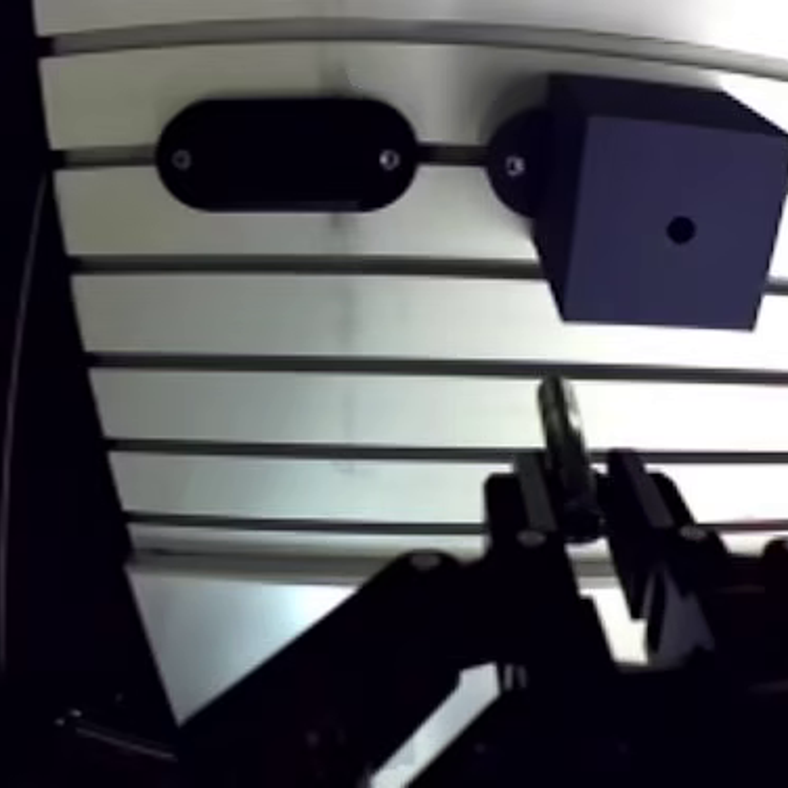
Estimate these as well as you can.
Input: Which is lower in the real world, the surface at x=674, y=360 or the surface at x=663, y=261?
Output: surface at x=674, y=360
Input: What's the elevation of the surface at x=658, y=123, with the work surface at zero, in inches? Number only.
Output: 3
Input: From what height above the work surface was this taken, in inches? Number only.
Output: 12
